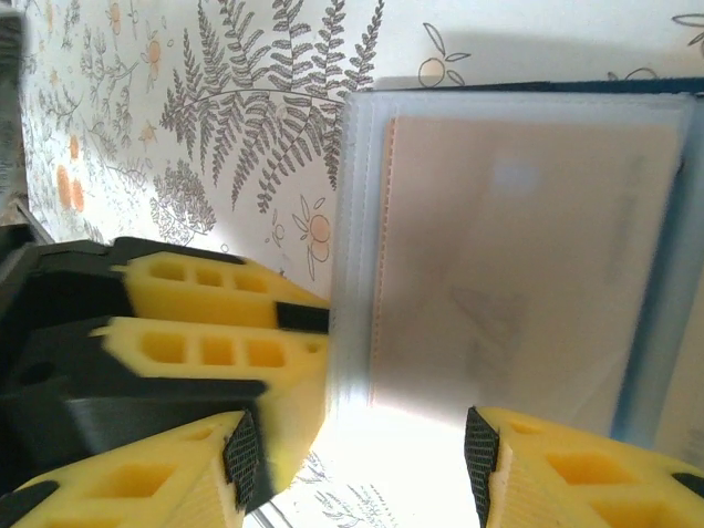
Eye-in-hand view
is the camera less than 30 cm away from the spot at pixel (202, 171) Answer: Yes.
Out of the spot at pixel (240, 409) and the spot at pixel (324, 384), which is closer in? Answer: The spot at pixel (240, 409).
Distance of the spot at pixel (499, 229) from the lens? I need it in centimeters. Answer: 10 cm.
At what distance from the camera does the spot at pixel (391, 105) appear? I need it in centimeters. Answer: 12 cm.
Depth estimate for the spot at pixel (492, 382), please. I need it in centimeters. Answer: 11 cm.
